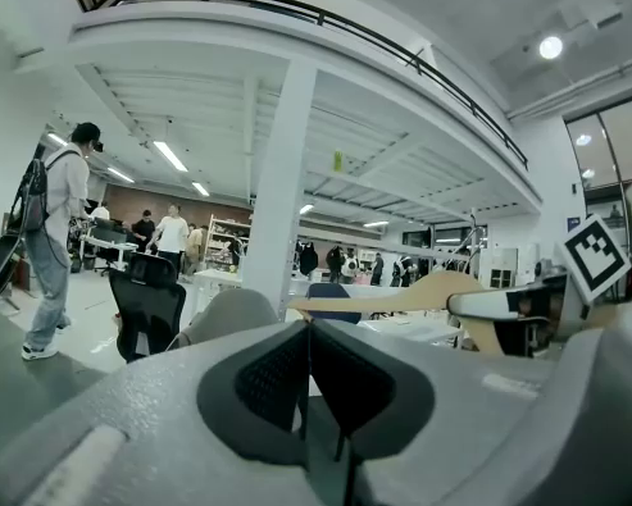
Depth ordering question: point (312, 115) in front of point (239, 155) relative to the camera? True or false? True
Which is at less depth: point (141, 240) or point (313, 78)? The closer one is point (313, 78).
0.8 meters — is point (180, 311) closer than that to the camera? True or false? False
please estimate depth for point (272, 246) Approximately 1.02 meters.
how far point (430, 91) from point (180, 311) I get 2.71 meters.
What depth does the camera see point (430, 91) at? The depth is 1.31 meters.
